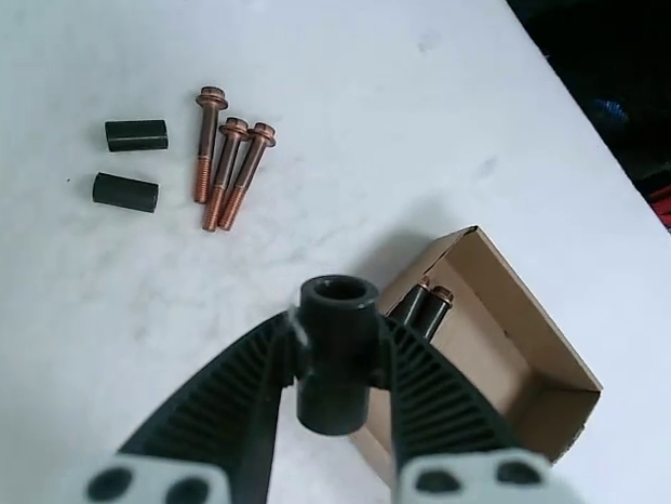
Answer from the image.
Q: Of the point at (616, 225) and the point at (504, 334), which lies nearer to the camera?
A: the point at (504, 334)
Q: Judge whether the point at (337, 127) lies more than 0.2 m away from the camera.
A: yes
Q: Estimate the camera's range to the point at (145, 141). (Unit: m) A rough figure will do.
A: approx. 0.30 m
Q: Between the point at (213, 376) and the point at (300, 450), which is further from where the shot was taken?
A: the point at (300, 450)
Q: Let me know the depth of the point at (354, 84). (Unit: m) A rough figure will do.
A: approx. 0.36 m
Q: Next, the distance between the point at (504, 334) and the point at (300, 450). (Unit: m) A rough figure will do.
A: approx. 0.18 m
